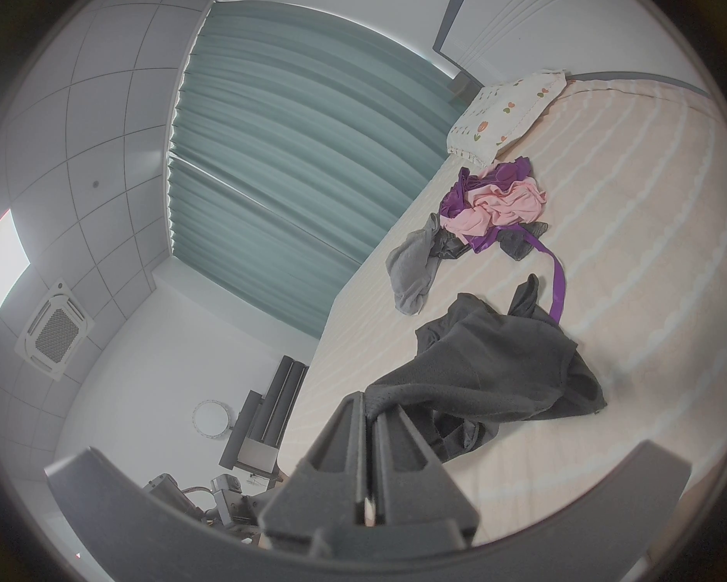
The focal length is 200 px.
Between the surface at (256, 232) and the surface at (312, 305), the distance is 1.154 metres.
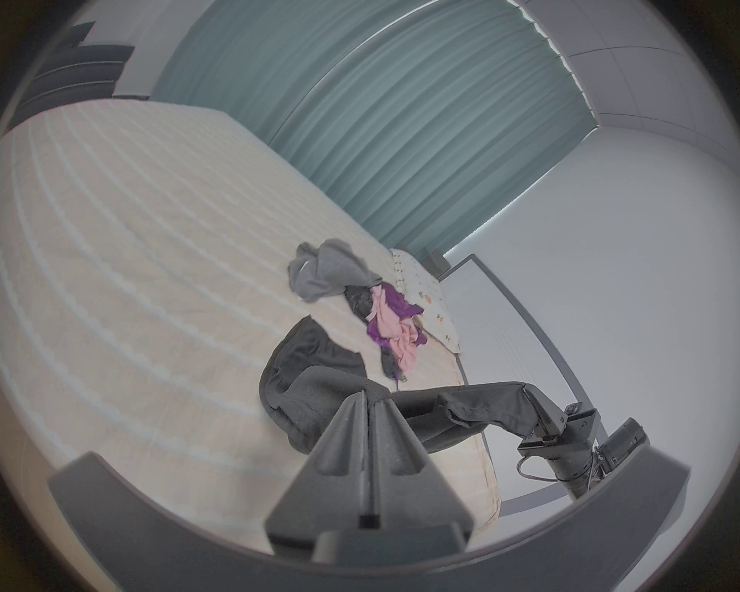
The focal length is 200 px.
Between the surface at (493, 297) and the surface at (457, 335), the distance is 0.319 metres.
